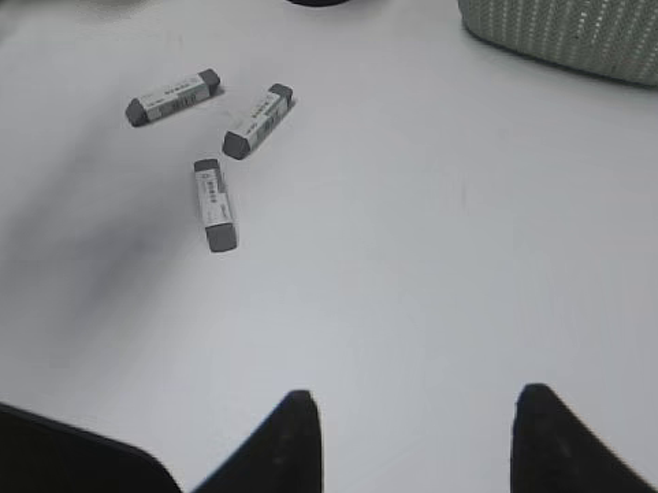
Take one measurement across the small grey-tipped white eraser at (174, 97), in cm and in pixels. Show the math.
Actual size ≈ 6.1 cm
Edge pixels: (128, 116), (219, 79)
Size in the image = √((219 - 128)² + (116 - 79)²) = 98 px
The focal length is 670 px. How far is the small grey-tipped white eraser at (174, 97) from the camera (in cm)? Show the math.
Depth = focal length × actual size / size in the image = 670 × 6.1 / 98 = 41.7 cm
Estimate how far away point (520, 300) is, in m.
0.376
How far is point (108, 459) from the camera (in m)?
0.317
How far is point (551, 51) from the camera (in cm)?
46.6
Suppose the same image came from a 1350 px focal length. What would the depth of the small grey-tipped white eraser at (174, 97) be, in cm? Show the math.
Depth = focal length × actual size / size in the image = 1350 × 6.1 / 98 = 84.0 cm
